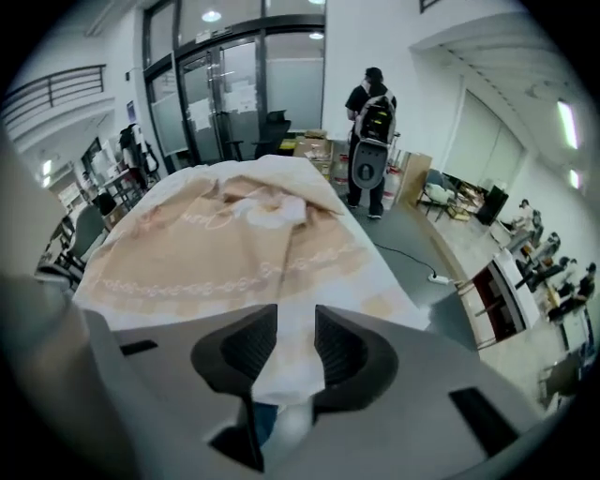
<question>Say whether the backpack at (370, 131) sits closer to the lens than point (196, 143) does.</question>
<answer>yes</answer>
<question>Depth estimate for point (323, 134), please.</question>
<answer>5.6 feet</answer>
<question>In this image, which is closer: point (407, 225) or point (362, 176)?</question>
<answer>point (362, 176)</answer>
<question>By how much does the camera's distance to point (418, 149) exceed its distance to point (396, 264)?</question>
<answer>2.1 feet</answer>
